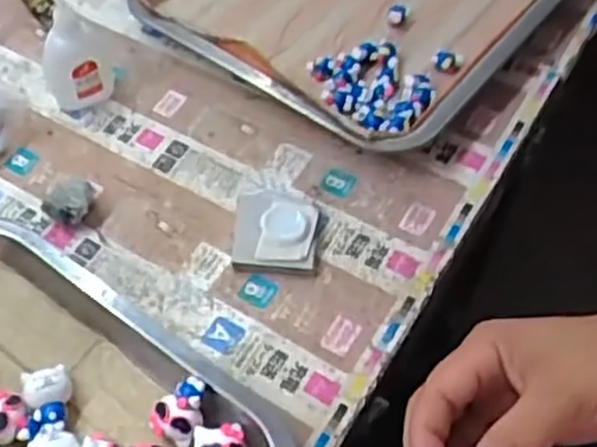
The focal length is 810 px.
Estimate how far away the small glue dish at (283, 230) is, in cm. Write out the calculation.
Opposite edges: (233, 229), (322, 228)
Real size: about 5.6 cm
Size in pixels = sqrt((322 - 233)^2 + (229 - 228)^2) = 89 px
Distance from the camera = focal length * real size / size in pixels = 810 * 5.6 / 89 = 51.0 cm
